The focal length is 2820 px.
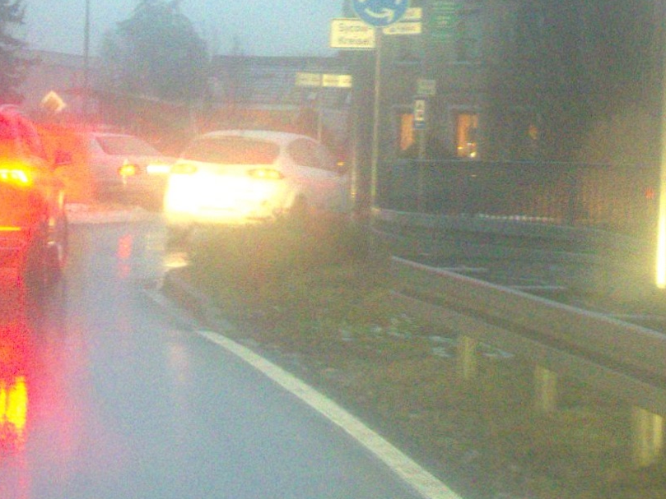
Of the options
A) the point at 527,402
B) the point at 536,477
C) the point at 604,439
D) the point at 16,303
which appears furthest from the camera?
the point at 16,303

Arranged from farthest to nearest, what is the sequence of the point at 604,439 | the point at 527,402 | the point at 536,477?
1. the point at 527,402
2. the point at 604,439
3. the point at 536,477

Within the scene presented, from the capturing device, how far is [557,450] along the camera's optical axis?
44.7ft

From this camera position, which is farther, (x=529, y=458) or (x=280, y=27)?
(x=280, y=27)

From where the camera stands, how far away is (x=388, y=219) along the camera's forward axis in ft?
91.1

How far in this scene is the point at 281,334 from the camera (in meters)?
20.5

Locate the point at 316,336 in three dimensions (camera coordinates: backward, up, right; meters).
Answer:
(-20.27, -0.62, -0.12)

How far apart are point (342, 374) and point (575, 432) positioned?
3471 millimetres

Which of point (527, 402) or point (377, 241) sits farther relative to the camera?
point (377, 241)

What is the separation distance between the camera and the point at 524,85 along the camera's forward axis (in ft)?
91.0

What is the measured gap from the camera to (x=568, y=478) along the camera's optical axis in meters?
12.2

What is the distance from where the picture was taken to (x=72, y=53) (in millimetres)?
76683

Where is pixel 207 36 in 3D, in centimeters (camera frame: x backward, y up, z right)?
(-2768, 209, -123)

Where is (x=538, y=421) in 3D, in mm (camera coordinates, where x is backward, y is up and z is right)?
(-14569, -873, 1051)

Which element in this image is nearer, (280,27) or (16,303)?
(16,303)

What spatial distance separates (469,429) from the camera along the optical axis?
14.2 metres

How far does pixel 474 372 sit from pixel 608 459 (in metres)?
3.59

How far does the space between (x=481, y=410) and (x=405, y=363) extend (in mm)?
3438

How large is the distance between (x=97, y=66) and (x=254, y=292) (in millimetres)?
54411

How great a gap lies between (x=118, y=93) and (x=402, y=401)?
61317mm

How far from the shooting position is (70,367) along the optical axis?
2444cm

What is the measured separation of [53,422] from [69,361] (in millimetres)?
574

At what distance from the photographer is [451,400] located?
52.2 feet
